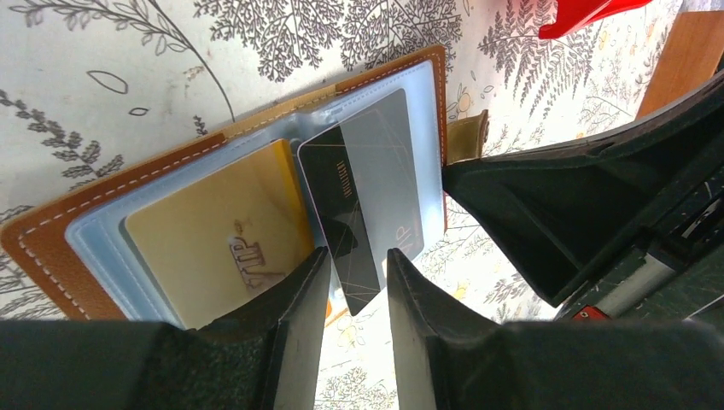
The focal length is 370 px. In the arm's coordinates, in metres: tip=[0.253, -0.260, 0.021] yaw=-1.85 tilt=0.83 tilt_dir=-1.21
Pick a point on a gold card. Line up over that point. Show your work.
Gold card: pixel (222, 238)
Where the gripper would land: (354, 252)
Gap right in the picture ≈ -0.050 m
Gap up in the picture ≈ 0.023 m
Picture right, in the arm's axes = (cos(yaw), sin(yaw)) = (cos(-1.85), sin(-1.85)) = (-0.276, -0.961)
Picture up, in the arm's axes = (-sin(yaw), cos(yaw)) = (0.961, -0.276)
Move = gap right × picture right + gap up × picture up = -0.050 × (-0.276, -0.961) + 0.023 × (0.961, -0.276) = (0.036, 0.042) m
Goal = tip + move = (0.253, -0.260) + (0.036, 0.042) = (0.289, -0.218) m
Distance to move = √(0.036² + 0.042²) = 0.055 m
Lined up before moving (within 0.02 m)? 0.055 ≥ 0.02, so no
